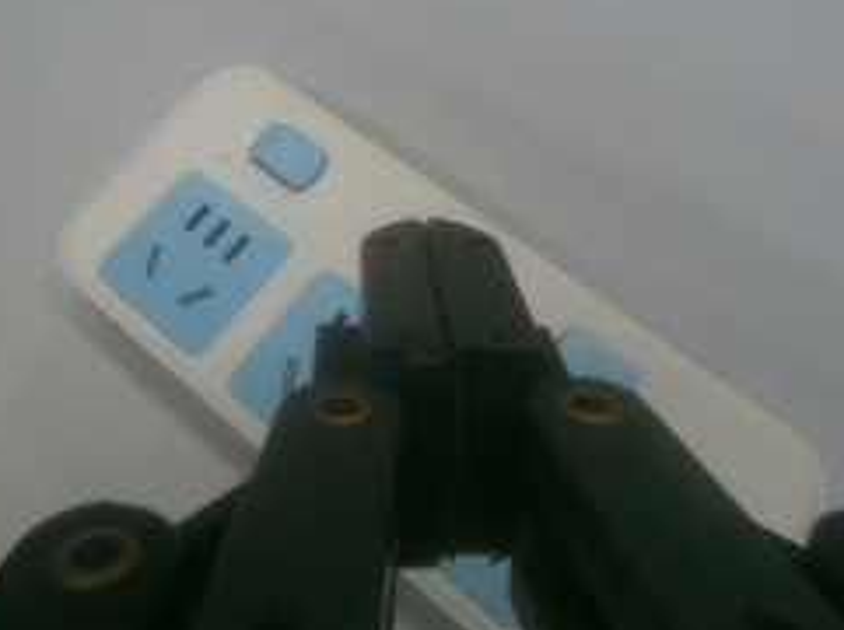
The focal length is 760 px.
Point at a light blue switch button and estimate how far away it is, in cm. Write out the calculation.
Pixel: (288, 152)
Edges: (263, 134), (318, 178)
Apparent size = √((318 − 263)² + (178 − 134)²) = 70 px
Real size ≈ 1.8 cm
Depth = focal length × real size / apparent size = 760 × 1.8 / 70 = 19.5 cm
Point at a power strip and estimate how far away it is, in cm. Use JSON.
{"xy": [215, 236], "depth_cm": 17.7}
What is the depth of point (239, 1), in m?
0.246
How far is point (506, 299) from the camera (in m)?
0.092
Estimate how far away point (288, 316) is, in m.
0.168
